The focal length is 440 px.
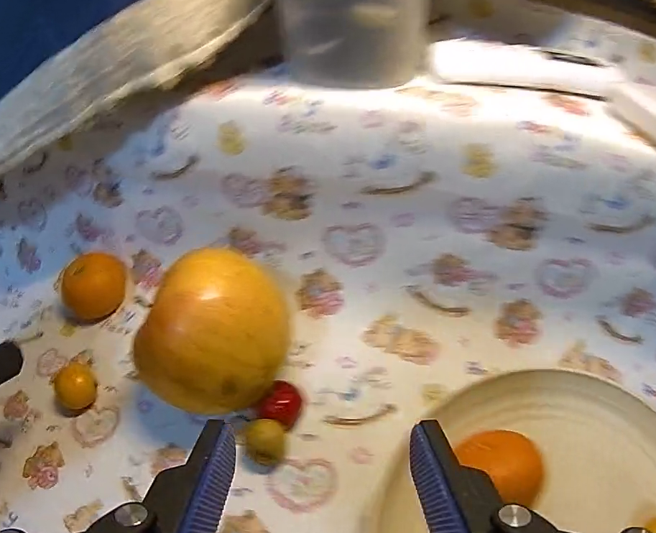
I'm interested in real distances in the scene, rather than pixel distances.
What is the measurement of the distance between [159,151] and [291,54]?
3.82 inches

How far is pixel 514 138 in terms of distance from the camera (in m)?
0.203

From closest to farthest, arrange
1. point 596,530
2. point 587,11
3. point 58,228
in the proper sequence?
point 596,530
point 587,11
point 58,228

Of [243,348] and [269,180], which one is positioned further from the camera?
[269,180]

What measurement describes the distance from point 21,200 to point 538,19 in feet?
1.383

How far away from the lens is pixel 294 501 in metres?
0.198

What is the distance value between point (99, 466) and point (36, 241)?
21.5 centimetres

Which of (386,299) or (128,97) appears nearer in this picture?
(128,97)

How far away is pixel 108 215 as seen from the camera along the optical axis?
29.2 cm

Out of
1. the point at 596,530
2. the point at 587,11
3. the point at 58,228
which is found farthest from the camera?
the point at 58,228

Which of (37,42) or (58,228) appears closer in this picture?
(37,42)

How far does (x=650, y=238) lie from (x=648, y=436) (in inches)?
4.57

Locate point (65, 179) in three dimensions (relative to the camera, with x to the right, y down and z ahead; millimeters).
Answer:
(-193, -70, 281)

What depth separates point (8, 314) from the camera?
30.7 cm

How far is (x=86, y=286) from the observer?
281 mm

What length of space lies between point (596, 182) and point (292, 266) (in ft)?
0.635

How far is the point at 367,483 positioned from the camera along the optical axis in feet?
0.670

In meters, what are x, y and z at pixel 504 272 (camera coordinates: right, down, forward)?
(0.107, 0.002, 0.254)

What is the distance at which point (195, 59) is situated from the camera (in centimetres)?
20.9

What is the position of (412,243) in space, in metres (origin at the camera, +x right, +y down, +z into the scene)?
(0.049, -0.014, 0.257)

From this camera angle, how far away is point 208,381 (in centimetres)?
19.0

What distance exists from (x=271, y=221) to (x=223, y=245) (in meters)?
0.043

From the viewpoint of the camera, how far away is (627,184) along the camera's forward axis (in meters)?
0.196
